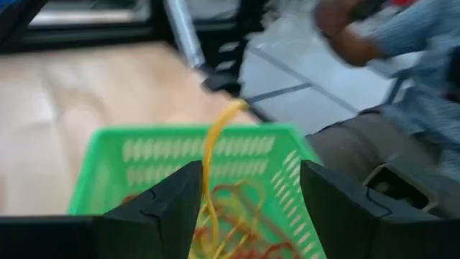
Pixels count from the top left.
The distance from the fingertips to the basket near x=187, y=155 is 9.0 cm.
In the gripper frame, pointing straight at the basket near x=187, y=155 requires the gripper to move down.
